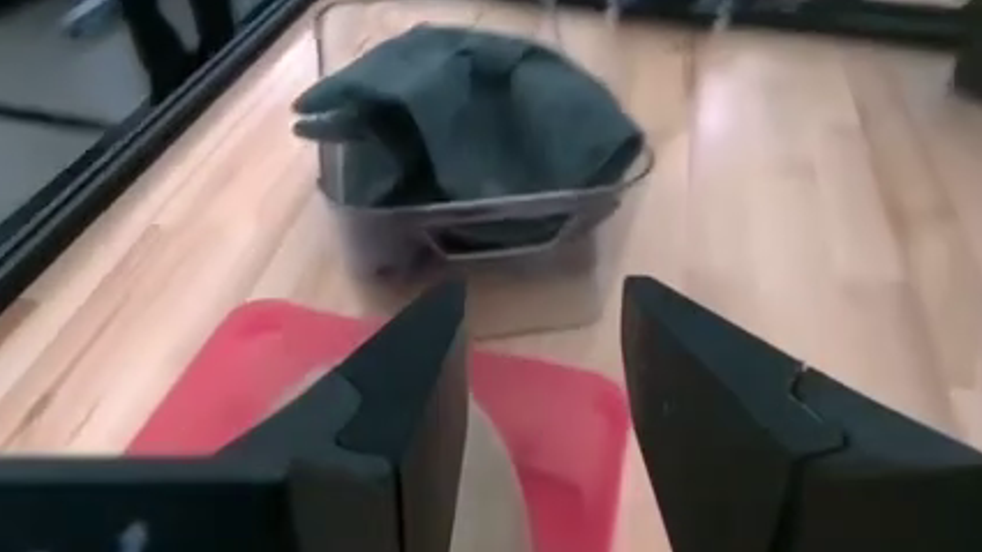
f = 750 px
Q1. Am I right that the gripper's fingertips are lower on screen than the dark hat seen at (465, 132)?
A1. Yes.

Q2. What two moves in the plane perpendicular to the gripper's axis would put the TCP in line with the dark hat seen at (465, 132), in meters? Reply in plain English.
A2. The sideways and vertical offset from the gripper's axis to the dark hat seen at (465, 132) is 0.019 meters to the left and 0.059 meters down.

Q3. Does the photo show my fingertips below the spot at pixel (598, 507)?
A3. No.

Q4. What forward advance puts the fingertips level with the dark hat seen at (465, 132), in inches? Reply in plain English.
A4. In the gripper's forward direction, the gap from the tips to the dark hat seen at (465, 132) measures 11.9 inches.

